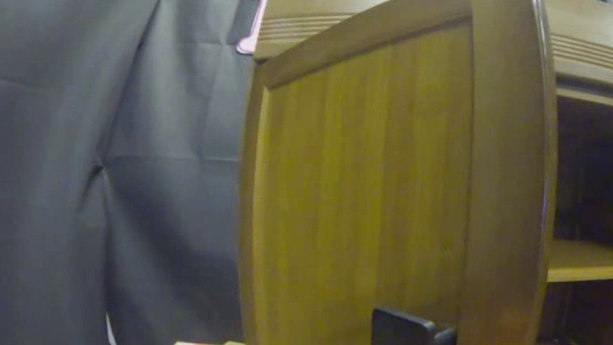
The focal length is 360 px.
Which is further off, the spot at (504, 267) or the spot at (111, 65)?
1) the spot at (111, 65)
2) the spot at (504, 267)
Answer:
1
Okay, the spot at (501, 333) versus the spot at (365, 4): which one's closer to the camera?
1) the spot at (501, 333)
2) the spot at (365, 4)
Answer:
1
I want to know how far the spot at (515, 191) is from the camera.
1) 6 cm
2) 3 cm
3) 2 cm
4) 12 cm
Answer:
4
Which of the spot at (510, 223) and the spot at (207, 109) is at the greater distance from the camera?
1) the spot at (207, 109)
2) the spot at (510, 223)
Answer:
1
need distance the spot at (515, 191) to the spot at (504, 267)
1) 4 cm
2) 7 cm
Answer:
1
Tell me how far it is between the spot at (501, 333) and the spot at (365, 4).
1) 76 cm
2) 35 cm
3) 348 cm
4) 162 cm
Answer:
2
